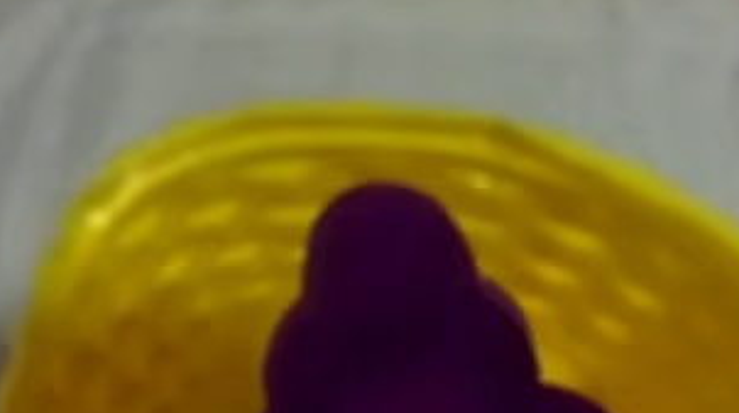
the point at (18, 118) camera distance	376 mm.
the point at (456, 177) depth (from camera)	251 mm.
the point at (59, 15) z distance from camera	397 mm.
depth of the point at (20, 74)	386 mm.
the point at (8, 155) observed depth	370 mm.
